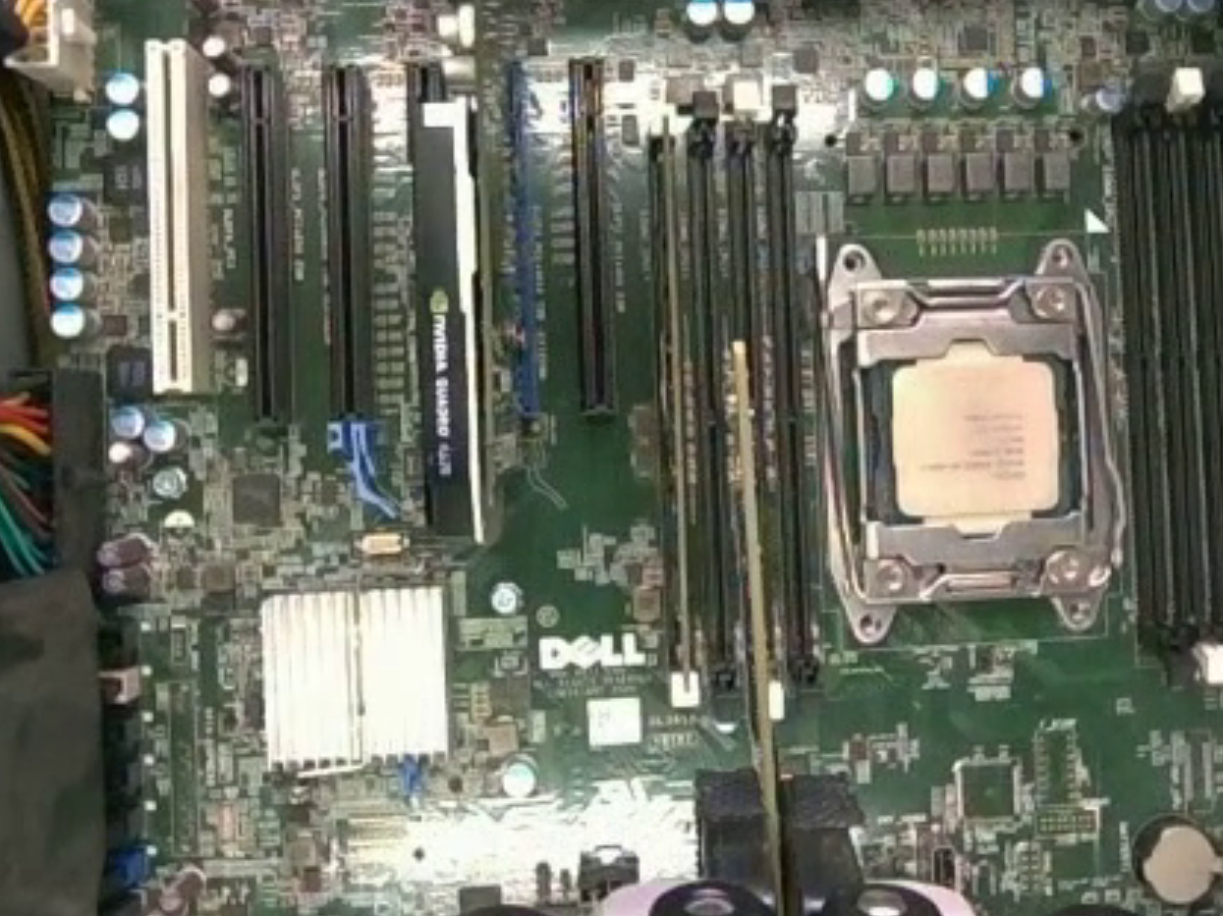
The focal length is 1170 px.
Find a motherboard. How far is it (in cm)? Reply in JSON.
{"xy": [602, 319], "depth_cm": 29.6}
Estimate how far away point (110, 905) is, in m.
0.278
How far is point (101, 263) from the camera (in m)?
0.289
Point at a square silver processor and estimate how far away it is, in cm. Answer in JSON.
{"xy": [971, 458], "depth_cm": 29.8}
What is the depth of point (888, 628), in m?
0.303
